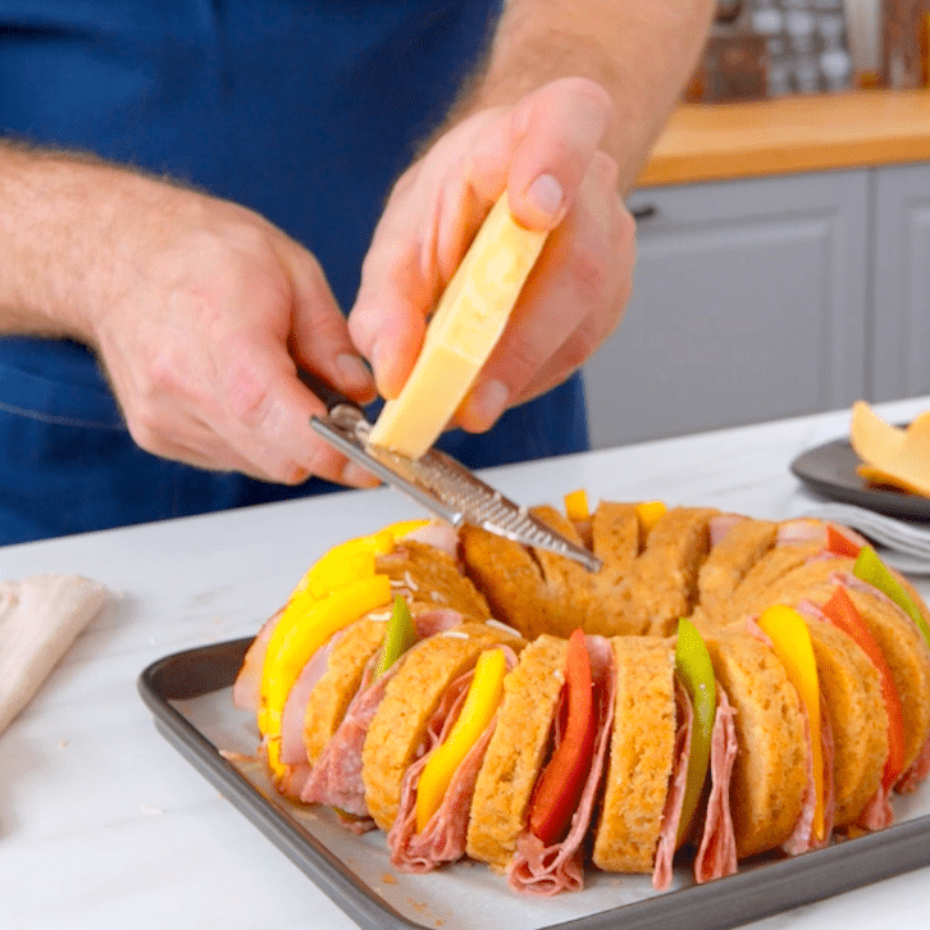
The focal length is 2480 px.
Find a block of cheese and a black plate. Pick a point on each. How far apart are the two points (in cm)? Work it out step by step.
Block of cheese: pixel (460, 332), depth ≈ 99.7 cm
Black plate: pixel (856, 491), depth ≈ 125.8 cm
Offset across the image ≈ 19.6 cm
Depth offset = 125.8 - 99.7 = 26.1 cm
Straight-line distance = √(offset across the image² + depth offset²) = √(19.6² + 26.1²) = 32.6 cm
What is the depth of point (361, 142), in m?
1.475
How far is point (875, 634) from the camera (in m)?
0.974
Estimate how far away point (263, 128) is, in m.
1.435
